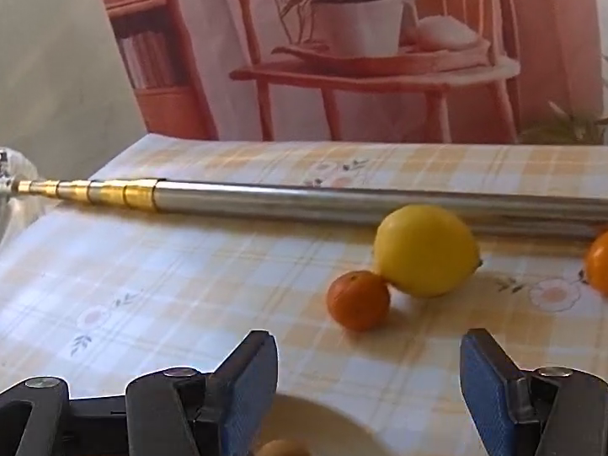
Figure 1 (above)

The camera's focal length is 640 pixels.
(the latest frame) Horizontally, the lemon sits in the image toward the right.
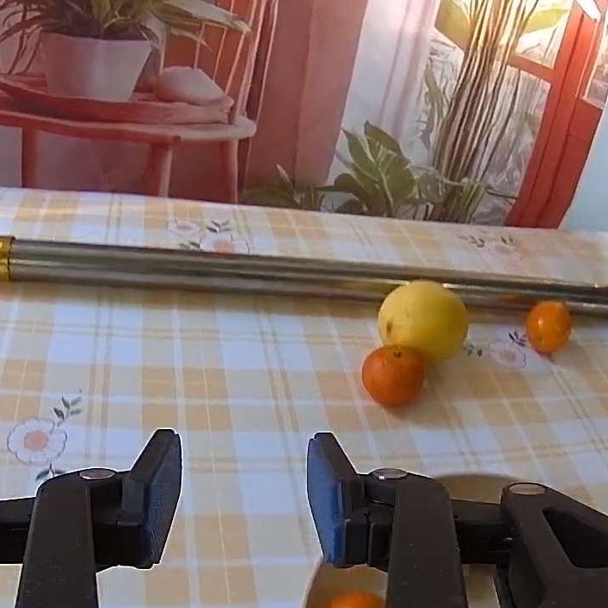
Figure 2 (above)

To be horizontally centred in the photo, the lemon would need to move left.
